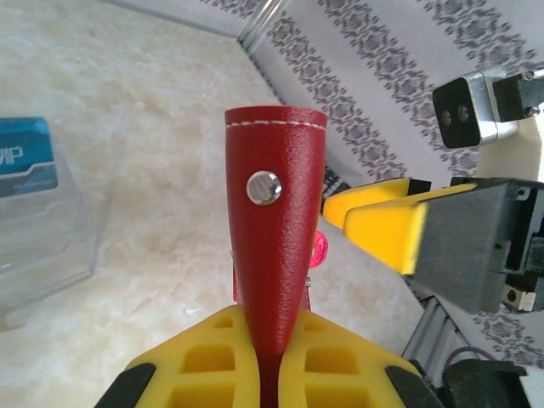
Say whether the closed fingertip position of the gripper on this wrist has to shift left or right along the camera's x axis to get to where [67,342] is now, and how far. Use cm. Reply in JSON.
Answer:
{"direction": "left", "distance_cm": 15.3}

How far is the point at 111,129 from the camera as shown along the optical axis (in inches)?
15.47

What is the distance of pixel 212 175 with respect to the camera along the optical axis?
46.1cm

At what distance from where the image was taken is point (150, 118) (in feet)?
1.464

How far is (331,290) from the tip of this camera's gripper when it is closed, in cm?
41.3

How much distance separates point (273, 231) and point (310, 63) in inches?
30.28

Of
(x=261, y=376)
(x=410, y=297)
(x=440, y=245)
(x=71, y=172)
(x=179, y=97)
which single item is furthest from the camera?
(x=410, y=297)

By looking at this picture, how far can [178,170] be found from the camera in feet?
1.395

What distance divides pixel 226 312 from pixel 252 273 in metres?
0.021

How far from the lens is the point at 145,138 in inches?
16.56

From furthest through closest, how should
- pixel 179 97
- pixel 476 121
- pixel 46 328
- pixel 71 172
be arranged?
pixel 179 97 > pixel 71 172 > pixel 46 328 > pixel 476 121

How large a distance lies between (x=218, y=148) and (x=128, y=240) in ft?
0.725

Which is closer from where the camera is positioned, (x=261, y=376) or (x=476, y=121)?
(x=261, y=376)

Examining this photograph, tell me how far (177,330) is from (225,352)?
0.266 meters

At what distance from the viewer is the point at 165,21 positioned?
2.009 ft

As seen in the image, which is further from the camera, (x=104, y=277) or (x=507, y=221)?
(x=104, y=277)

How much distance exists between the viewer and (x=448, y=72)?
1.955ft

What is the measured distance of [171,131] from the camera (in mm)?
457

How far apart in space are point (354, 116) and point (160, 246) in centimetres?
53.0

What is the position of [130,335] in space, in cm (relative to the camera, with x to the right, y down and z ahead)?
(-11.6, 11.0, 28.4)

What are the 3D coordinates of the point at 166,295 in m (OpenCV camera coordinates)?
(-0.097, 0.086, 0.324)

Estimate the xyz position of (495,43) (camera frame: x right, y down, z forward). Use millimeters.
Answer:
(379, -270, 547)

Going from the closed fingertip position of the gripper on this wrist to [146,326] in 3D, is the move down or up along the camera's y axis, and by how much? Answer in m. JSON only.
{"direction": "down", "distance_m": 0.072}

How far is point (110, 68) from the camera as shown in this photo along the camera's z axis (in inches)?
17.67

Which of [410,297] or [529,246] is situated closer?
[529,246]

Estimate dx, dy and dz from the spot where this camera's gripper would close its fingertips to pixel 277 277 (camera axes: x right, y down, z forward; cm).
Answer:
(0.1, -2.0, -2.4)

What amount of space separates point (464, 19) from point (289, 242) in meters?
0.683
